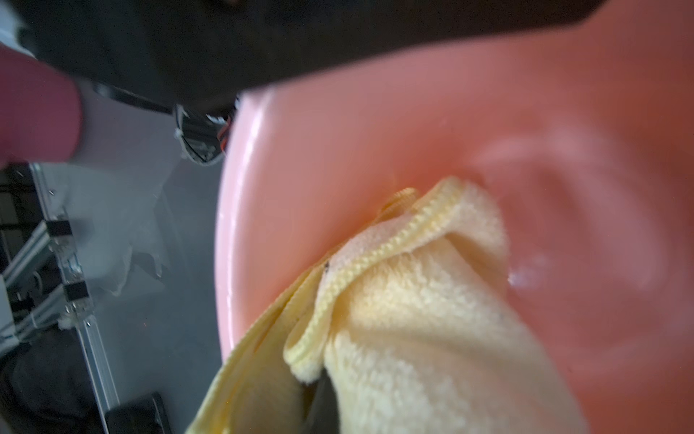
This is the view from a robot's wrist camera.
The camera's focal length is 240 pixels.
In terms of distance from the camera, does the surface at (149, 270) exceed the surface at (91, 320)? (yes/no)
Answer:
No.
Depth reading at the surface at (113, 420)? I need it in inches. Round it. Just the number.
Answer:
16
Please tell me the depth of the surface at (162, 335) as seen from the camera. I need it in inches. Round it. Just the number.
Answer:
15
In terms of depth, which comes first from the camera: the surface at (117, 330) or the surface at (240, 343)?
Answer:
surface at (240, 343)
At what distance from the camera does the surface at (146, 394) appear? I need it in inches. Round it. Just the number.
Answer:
16
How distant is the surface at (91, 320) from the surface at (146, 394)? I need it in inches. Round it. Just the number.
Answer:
8
